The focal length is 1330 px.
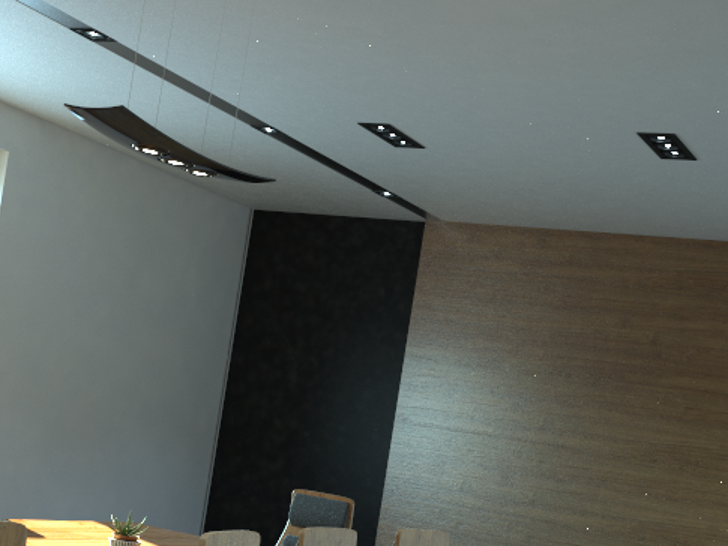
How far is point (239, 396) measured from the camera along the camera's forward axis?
14142 mm

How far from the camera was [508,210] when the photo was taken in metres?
12.2

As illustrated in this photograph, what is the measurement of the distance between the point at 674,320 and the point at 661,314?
0.14 metres

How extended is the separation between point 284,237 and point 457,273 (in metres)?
2.11

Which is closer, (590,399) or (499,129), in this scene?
(499,129)

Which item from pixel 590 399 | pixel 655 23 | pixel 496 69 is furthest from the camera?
pixel 590 399

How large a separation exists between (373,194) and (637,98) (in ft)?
15.4

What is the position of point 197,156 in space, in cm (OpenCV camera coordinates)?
(-71, -49, 581)

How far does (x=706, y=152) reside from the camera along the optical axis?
357 inches

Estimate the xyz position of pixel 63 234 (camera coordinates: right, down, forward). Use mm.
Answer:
(-2643, -327, 11852)

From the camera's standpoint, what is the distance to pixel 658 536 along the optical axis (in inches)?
463

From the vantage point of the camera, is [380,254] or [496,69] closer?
[496,69]

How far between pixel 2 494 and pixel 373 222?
15.4ft

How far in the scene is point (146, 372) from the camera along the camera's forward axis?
1303 centimetres

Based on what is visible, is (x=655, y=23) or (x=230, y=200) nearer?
(x=655, y=23)

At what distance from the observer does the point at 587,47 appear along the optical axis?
7298 millimetres

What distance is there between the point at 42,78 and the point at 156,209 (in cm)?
311

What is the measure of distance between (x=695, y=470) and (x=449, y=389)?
2.53m

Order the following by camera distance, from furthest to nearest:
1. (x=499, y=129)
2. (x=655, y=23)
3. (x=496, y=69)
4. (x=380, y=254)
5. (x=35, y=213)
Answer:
(x=380, y=254)
(x=35, y=213)
(x=499, y=129)
(x=496, y=69)
(x=655, y=23)

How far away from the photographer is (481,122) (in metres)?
9.24

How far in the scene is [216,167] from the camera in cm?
597

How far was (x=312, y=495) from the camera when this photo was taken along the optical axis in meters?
7.30

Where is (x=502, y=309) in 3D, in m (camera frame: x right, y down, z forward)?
(1.33, 0.36, 12.86)
